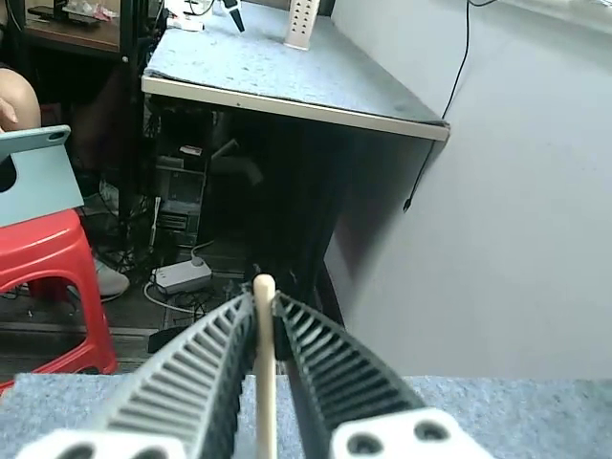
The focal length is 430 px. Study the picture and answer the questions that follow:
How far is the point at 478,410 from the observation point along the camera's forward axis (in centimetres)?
29.7

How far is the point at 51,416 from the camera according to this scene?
0.22 meters

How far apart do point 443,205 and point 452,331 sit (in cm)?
18.4

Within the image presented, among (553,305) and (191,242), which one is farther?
(191,242)

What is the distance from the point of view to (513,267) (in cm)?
51.0

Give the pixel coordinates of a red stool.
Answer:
(48,277)

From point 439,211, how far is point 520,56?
0.23m

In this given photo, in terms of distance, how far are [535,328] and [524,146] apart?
20.8cm

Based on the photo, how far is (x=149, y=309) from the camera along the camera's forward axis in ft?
3.31

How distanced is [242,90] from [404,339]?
47.3 centimetres

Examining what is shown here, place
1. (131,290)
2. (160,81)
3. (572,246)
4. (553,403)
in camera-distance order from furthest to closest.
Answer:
(131,290), (160,81), (572,246), (553,403)

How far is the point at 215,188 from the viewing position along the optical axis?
1217mm

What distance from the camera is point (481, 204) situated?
0.57 meters

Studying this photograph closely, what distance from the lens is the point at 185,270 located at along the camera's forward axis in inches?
42.23

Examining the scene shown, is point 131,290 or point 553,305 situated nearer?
point 553,305

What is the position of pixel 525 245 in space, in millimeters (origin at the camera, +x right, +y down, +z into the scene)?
(259, 22, 496)

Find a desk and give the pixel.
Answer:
(287, 67)

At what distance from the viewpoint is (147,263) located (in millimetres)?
1084

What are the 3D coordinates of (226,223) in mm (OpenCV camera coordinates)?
(-205, -7, 1248)
